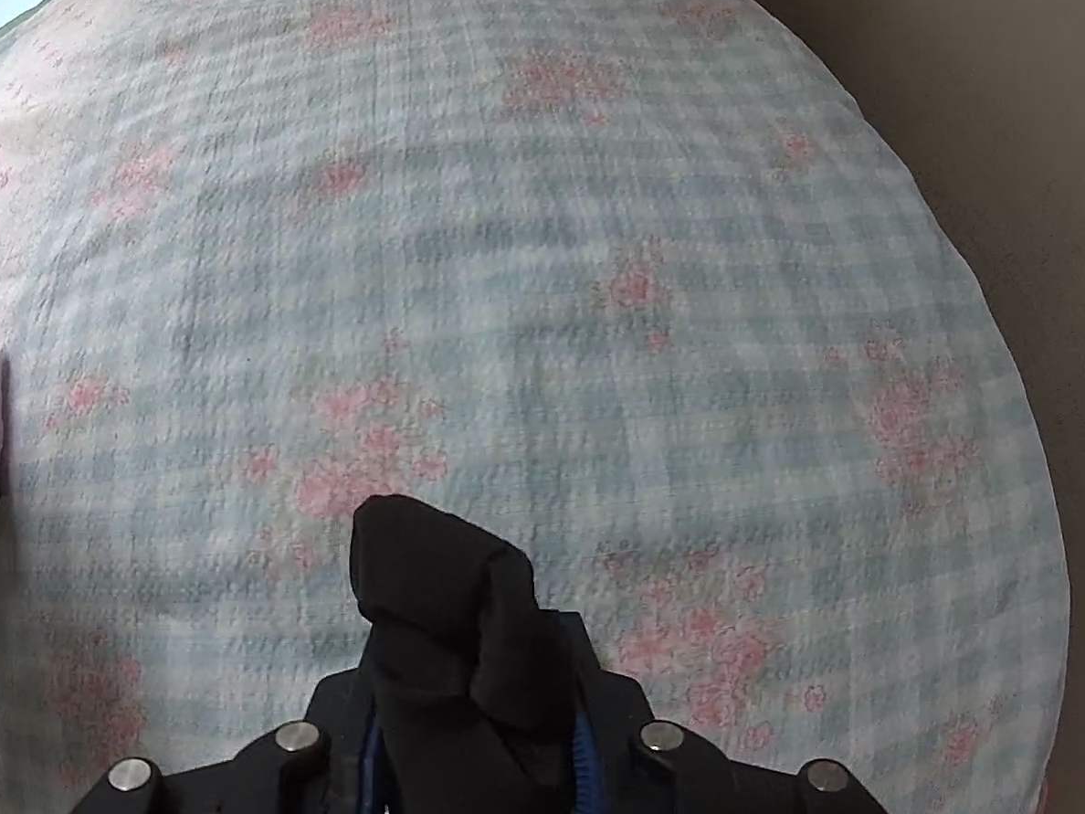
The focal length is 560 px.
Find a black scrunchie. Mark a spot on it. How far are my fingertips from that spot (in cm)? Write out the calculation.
Where the fingertips would meet: at (479, 645), depth ~ 12.9 cm
Black scrunchie: at (469, 670), depth ~ 9.6 cm
Forward = object depth - fingertip depth = 9.6 - 12.9 = -3.3 cm
Right of the fingertips ~ -0.2 cm
Down from the fingertips ~ -0.5 cm
Distance = sqrt(forward**2 + right**2 + down**2) = sqrt((-3.3)**2 + (-0.2)**2 + (-0.5)**2) = 3.3 cm
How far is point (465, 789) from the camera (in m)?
0.09
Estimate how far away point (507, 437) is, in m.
0.14
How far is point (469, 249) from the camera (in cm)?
15.0
